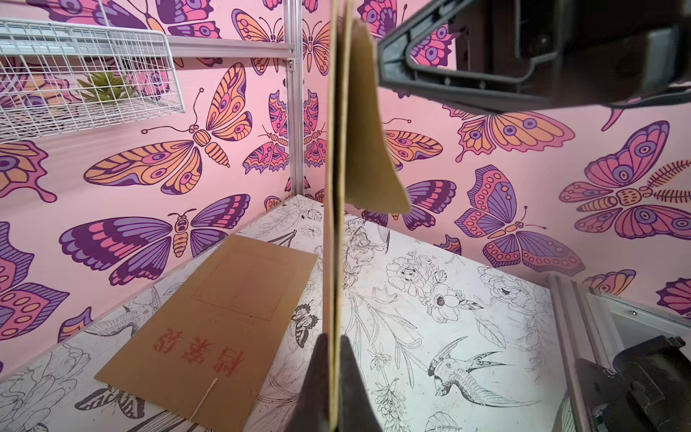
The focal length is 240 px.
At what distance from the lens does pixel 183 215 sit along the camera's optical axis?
0.540 meters

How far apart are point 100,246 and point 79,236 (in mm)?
34

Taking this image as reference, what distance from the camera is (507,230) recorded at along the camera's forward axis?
575mm

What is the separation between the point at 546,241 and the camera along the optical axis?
54.4 cm

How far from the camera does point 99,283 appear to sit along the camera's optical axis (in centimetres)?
43.5

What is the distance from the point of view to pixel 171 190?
50.4 centimetres

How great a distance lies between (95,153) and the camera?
389 millimetres

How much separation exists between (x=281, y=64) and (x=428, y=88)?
66.6 centimetres

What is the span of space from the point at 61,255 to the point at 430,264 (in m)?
0.693

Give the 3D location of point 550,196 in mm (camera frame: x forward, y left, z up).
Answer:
(505, -452, 31)

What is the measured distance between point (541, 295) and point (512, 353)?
0.182m

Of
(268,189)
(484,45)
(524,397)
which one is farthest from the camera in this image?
(268,189)

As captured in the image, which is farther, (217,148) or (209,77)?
(217,148)

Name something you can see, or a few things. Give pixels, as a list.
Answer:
- file bag (330, 187)

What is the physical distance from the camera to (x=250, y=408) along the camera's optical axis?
0.332 metres

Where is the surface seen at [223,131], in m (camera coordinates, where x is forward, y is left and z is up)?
(0.571, 0.260, 0.177)

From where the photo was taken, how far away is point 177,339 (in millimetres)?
403

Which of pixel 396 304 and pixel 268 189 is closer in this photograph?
pixel 396 304
